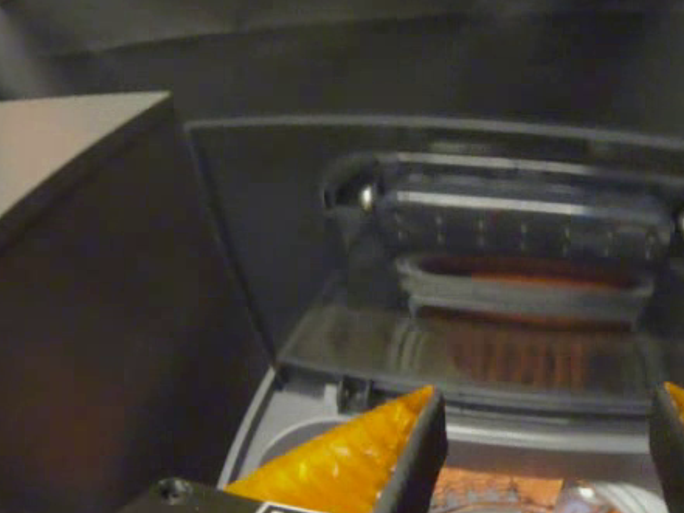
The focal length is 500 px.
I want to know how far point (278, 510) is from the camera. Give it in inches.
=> 3.4 in.
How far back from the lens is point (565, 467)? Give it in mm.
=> 293 mm.
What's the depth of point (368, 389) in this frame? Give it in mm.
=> 340 mm.
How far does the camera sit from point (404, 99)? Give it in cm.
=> 60.0 cm.
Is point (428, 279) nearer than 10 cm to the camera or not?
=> No.
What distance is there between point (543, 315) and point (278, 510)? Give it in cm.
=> 19.3 cm.
